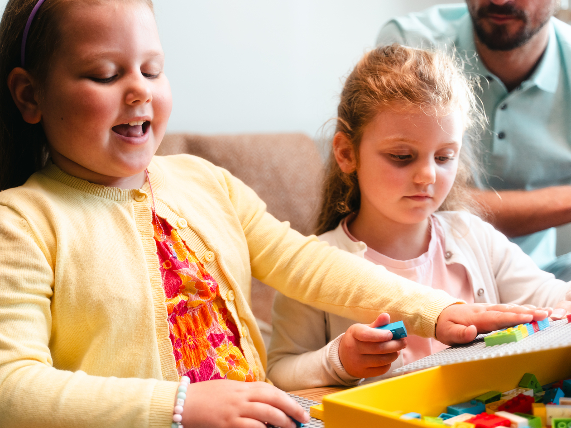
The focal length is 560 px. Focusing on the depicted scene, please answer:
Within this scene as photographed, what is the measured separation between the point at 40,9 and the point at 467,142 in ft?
2.77

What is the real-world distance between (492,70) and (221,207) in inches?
39.4

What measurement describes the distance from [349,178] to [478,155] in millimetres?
505

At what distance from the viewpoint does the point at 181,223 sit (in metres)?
0.75

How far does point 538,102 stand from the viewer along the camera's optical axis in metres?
1.47

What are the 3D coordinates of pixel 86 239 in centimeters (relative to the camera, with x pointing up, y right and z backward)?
(-3, -23, -65)

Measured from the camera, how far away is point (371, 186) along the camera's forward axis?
0.96m

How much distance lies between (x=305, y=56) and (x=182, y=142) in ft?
2.49

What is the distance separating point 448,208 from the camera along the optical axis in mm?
1122

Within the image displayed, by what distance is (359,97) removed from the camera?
0.98 meters

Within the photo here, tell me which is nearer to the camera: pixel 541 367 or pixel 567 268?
pixel 541 367

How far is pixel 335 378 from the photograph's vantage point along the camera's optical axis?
756 millimetres

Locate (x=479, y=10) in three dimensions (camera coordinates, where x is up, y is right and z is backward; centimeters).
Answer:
(52, 49, -143)

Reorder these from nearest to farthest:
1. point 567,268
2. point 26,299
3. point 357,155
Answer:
point 26,299 < point 357,155 < point 567,268

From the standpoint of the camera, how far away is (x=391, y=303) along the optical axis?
75 centimetres

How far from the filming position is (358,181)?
1037 mm

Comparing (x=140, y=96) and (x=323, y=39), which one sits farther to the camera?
(x=323, y=39)

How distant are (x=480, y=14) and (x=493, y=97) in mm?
212

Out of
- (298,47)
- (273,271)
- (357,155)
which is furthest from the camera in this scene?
(298,47)

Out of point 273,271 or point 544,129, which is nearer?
point 273,271

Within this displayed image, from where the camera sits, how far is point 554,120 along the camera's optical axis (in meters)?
1.48

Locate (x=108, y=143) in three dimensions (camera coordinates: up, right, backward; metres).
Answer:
(0.08, -0.21, -0.67)

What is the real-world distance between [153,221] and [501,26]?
3.61 ft
